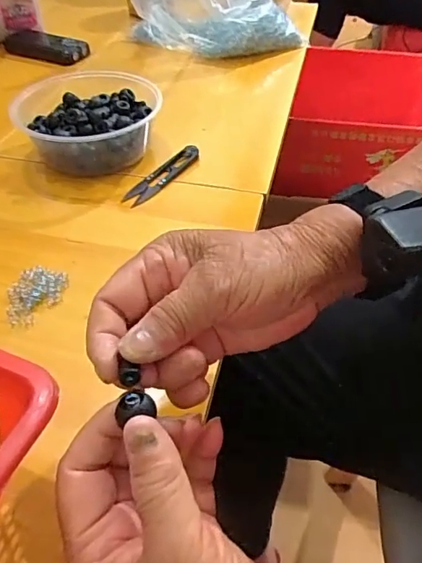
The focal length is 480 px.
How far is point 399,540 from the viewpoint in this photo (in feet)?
1.215

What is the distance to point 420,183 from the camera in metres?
0.265

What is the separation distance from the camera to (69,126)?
0.463 metres

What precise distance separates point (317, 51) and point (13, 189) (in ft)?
2.782

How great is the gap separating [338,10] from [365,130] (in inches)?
30.04

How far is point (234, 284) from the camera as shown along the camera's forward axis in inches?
9.02

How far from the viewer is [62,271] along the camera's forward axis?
1.286 feet

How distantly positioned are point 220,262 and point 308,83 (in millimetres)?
1001

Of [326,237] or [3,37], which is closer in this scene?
[326,237]

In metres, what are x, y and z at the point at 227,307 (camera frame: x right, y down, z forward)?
(0.008, 0.012, 0.231)

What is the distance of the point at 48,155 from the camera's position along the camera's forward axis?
18.94 inches

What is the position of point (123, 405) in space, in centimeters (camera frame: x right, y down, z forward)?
(-3.8, 5.4, 21.9)

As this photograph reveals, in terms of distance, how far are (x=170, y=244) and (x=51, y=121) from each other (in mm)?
297

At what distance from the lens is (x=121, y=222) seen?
1.411 feet

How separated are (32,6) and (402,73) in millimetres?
828

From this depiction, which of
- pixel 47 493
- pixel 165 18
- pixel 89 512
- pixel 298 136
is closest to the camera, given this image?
pixel 89 512

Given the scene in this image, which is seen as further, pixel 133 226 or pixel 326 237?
pixel 133 226

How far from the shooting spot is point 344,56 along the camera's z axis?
106.4 cm

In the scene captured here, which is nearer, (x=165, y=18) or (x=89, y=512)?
(x=89, y=512)

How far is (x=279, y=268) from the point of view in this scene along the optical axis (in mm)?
238

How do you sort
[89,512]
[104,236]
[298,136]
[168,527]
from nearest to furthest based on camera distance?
[168,527]
[89,512]
[104,236]
[298,136]

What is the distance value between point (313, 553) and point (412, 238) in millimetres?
635

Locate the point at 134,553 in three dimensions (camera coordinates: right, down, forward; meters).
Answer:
(-0.031, 0.110, 0.205)
